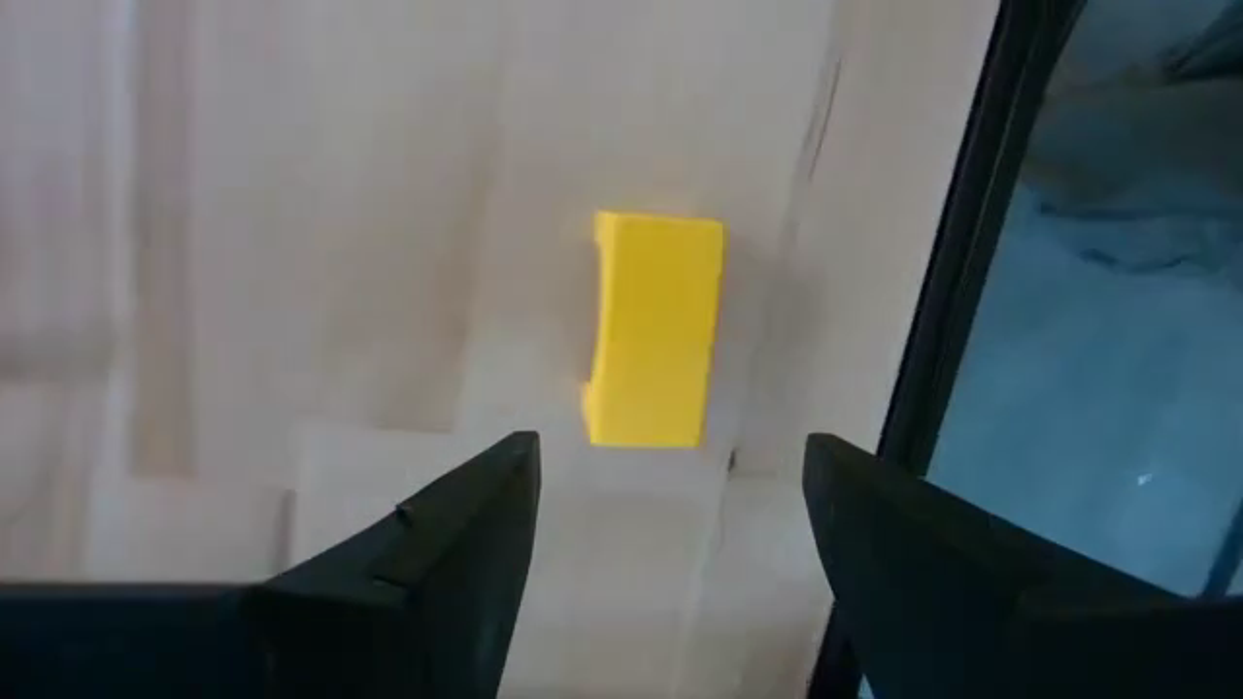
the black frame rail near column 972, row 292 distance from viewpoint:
213 mm
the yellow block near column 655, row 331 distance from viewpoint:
169 mm
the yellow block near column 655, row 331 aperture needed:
32 mm
